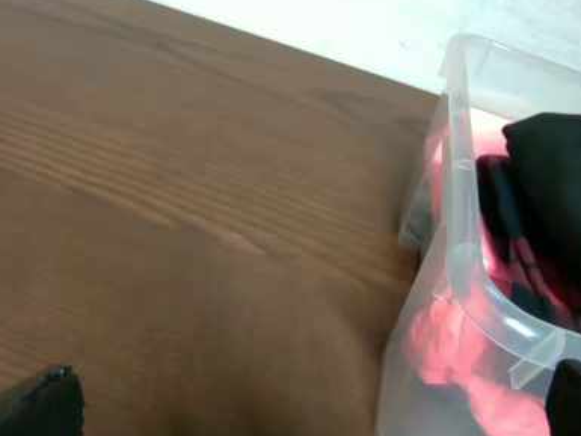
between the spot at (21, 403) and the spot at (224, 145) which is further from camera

spot at (224, 145)

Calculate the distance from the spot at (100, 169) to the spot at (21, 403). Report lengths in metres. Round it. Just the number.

0.30

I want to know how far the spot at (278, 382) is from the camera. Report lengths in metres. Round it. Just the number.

0.26

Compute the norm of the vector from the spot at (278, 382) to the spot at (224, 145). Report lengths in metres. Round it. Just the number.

0.21

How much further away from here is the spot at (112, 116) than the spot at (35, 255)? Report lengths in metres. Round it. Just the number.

0.12

